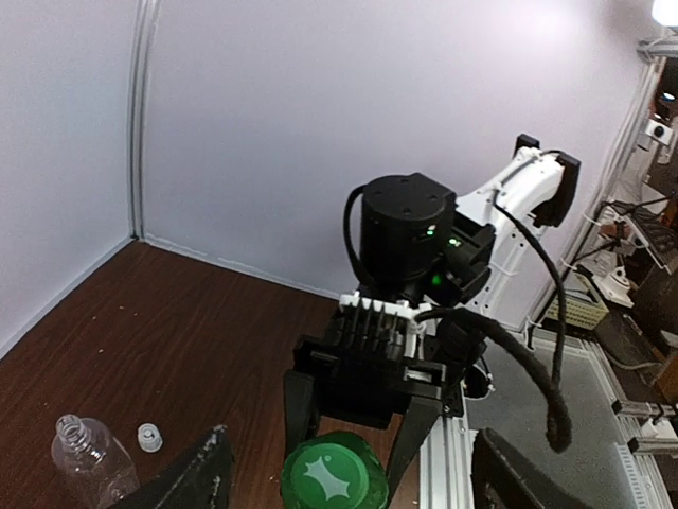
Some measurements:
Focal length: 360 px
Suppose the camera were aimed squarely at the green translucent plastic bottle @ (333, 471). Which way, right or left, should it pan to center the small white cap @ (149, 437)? Left
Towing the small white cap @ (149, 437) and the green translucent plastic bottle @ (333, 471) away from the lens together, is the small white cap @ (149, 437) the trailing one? No
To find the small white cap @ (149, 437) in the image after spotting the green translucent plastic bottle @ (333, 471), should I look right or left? Left
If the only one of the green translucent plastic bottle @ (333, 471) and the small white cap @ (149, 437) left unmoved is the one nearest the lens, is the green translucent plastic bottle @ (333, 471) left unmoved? Yes
